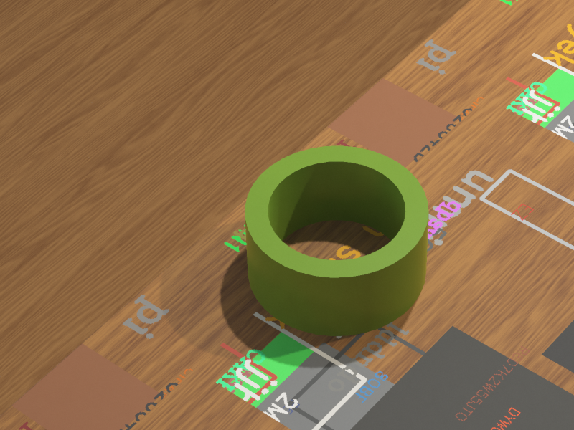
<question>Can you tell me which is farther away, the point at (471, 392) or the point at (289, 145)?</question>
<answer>the point at (289, 145)</answer>
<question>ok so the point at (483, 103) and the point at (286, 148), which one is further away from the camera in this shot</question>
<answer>the point at (286, 148)</answer>
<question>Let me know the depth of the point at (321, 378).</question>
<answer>3.7 ft</answer>
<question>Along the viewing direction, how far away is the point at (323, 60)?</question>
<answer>8.5 ft</answer>
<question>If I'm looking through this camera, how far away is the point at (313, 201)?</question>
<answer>3.9 ft</answer>
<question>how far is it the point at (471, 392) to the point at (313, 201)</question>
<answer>0.5 ft</answer>
